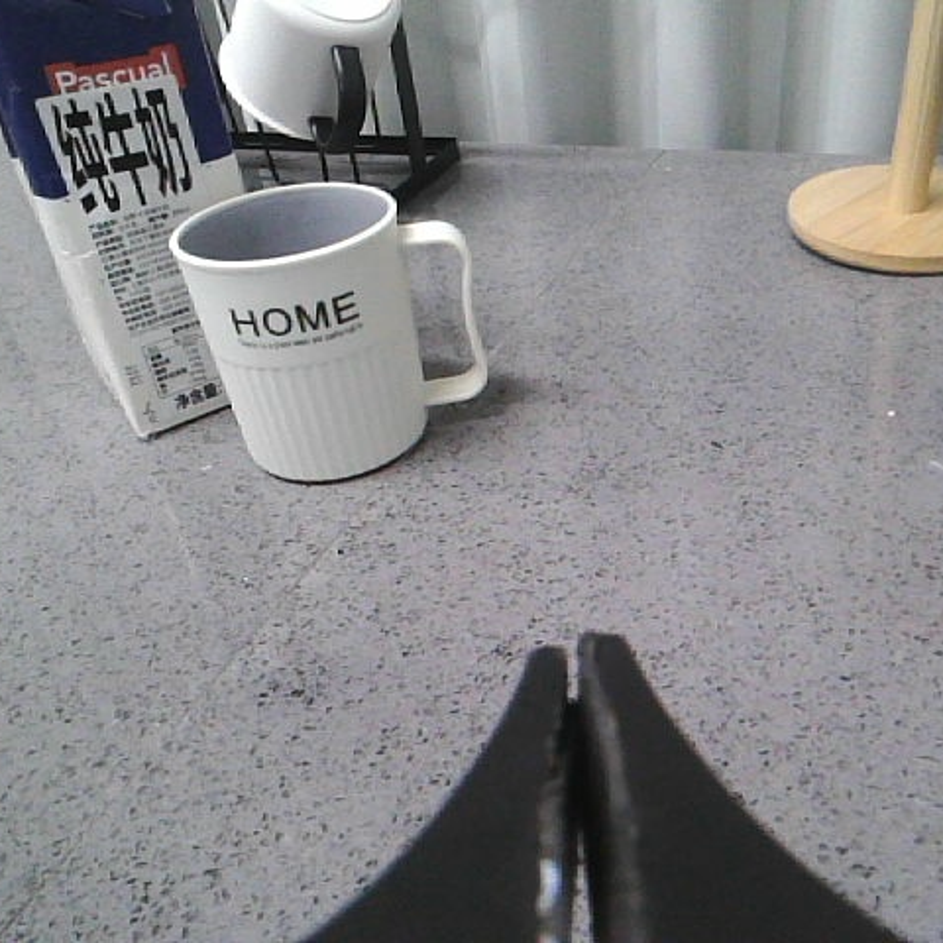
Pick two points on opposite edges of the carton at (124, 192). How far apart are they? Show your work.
Physical size: about 7.5 cm
Edge pixels: (40, 224), (232, 153)
Size in pixels = sqrt((232 - 40)^2 + (224 - 153)^2) = 205 px
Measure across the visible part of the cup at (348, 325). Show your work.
Physical size: about 11.1 cm
Edge pixels: (295, 185), (399, 457)
Size in pixels = sqrt((399 - 295)^2 + (457 - 185)^2) = 291 px
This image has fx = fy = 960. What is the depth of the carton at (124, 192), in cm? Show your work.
Distance from the camera = focal length * physical size / size in pixels = 960 * 7.5 / 205 = 35.1 cm
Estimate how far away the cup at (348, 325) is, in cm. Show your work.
Distance from the camera = focal length * physical size / size in pixels = 960 * 11.1 / 291 = 36.6 cm
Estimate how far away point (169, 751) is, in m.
0.270
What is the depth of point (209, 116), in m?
0.374
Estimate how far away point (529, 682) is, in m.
0.102
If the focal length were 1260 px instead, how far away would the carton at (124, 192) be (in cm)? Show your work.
Distance from the camera = focal length * physical size / size in pixels = 1260 * 7.5 / 205 = 46.1 cm
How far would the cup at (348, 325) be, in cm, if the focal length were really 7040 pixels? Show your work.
Distance from the camera = focal length * physical size / size in pixels = 7040 * 11.1 / 291 = 268.5 cm
